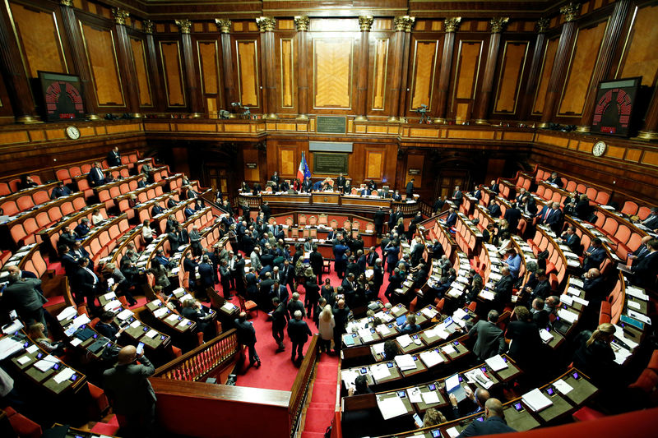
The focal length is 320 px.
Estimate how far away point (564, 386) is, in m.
4.086
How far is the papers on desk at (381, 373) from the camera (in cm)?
496.5
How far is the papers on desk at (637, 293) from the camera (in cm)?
530.9
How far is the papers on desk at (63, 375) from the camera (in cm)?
432.8
